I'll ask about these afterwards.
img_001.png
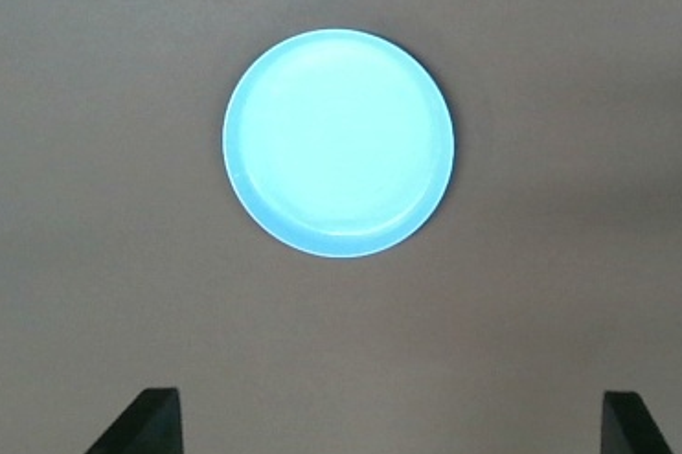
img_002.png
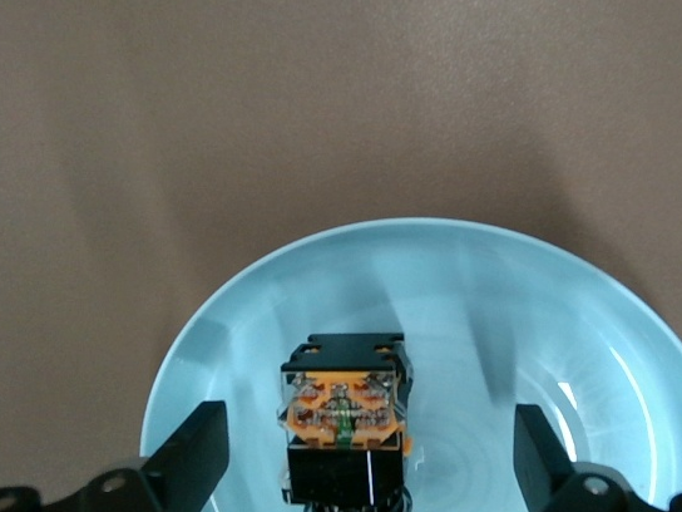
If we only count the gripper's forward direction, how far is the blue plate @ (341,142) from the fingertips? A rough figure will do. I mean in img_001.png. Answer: 43 cm
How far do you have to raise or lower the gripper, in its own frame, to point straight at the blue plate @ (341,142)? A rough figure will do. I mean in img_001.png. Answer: up by 4 cm
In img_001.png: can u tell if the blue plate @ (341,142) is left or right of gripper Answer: left
